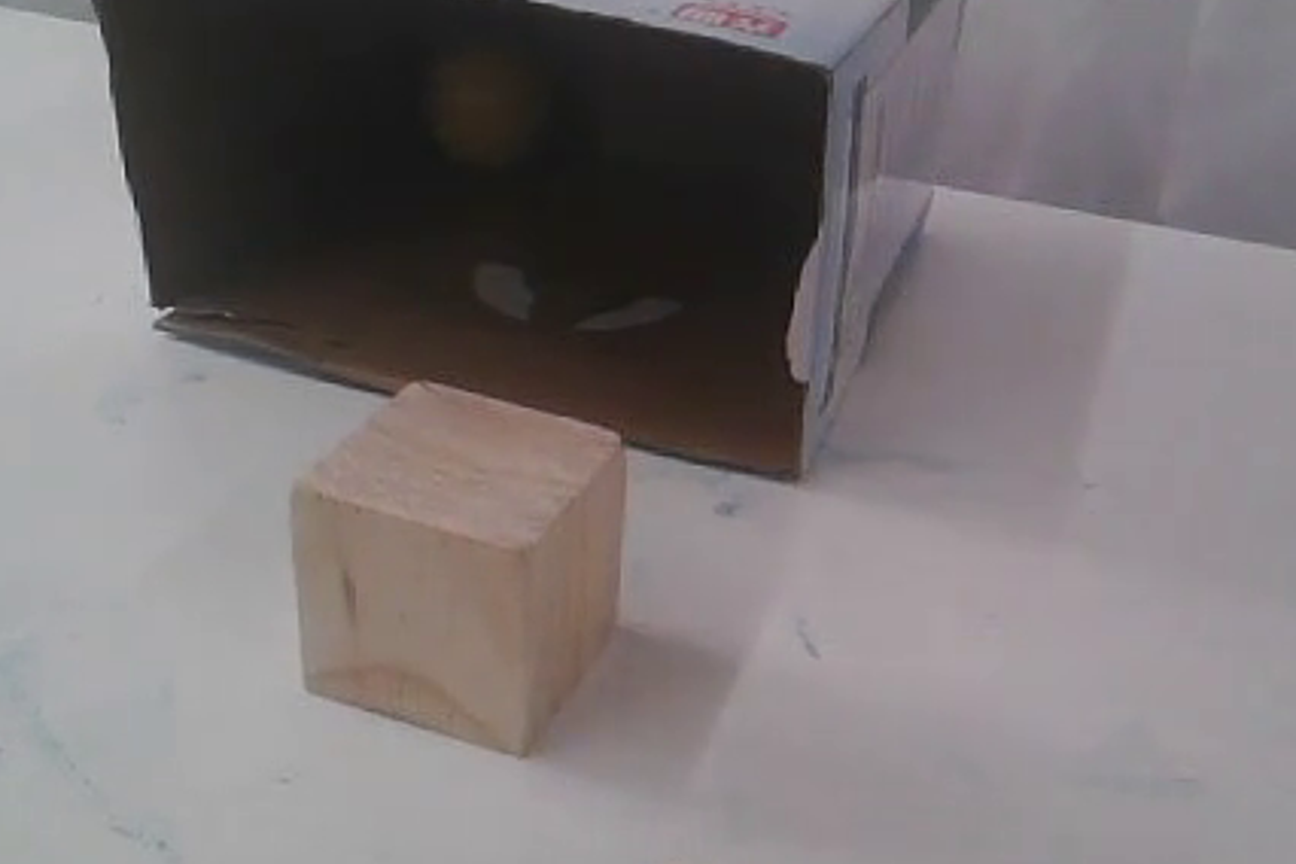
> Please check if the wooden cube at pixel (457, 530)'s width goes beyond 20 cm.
nope
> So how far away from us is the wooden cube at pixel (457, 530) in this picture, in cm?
Looks like 32.9 cm.
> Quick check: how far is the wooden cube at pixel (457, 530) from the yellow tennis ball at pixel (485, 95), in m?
It's about 0.346 m.
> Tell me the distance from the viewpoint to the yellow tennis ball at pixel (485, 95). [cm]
Around 61.6 cm.
